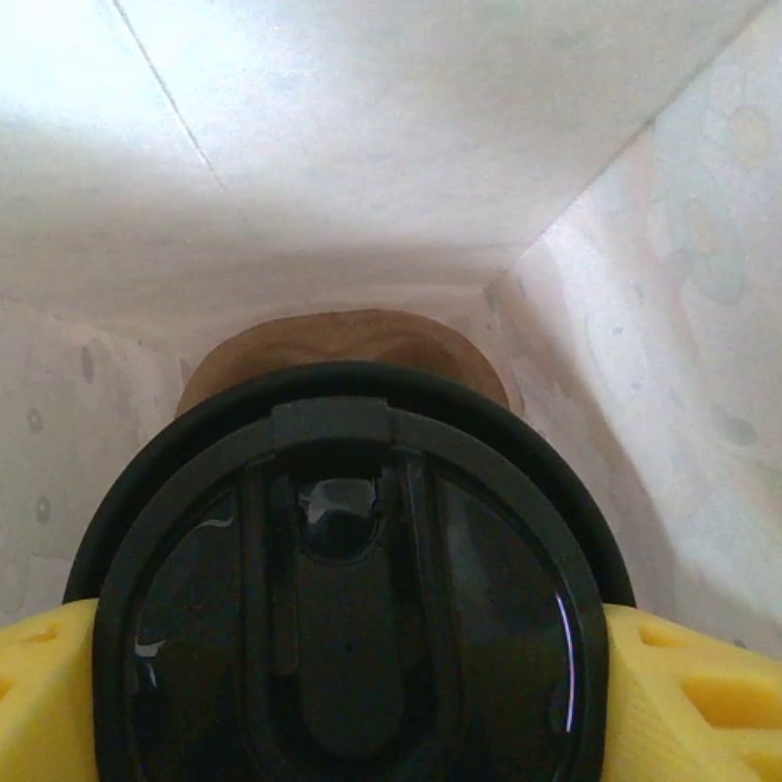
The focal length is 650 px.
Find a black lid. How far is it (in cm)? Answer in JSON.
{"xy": [346, 595], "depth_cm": 8.6}
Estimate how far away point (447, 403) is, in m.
0.099
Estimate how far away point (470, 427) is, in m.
0.100
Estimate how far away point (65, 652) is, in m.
0.076
